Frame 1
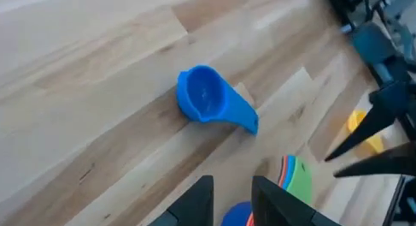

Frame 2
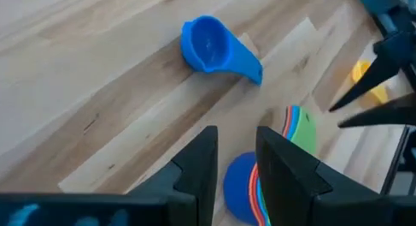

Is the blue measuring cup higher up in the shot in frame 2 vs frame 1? yes
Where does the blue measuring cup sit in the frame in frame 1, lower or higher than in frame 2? lower
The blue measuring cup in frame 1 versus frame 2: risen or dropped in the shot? dropped
